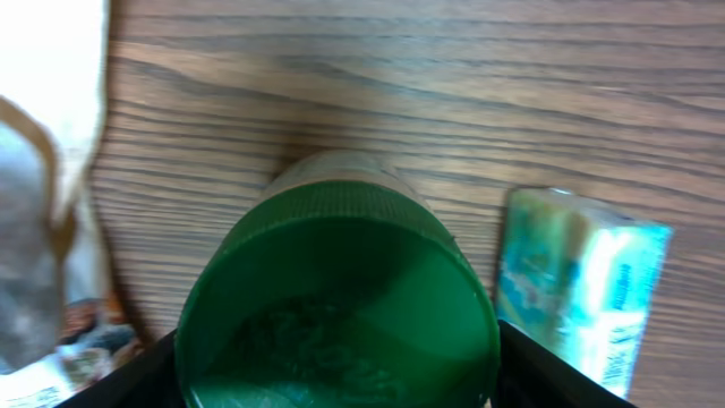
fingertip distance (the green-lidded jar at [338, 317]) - 29 millimeters.
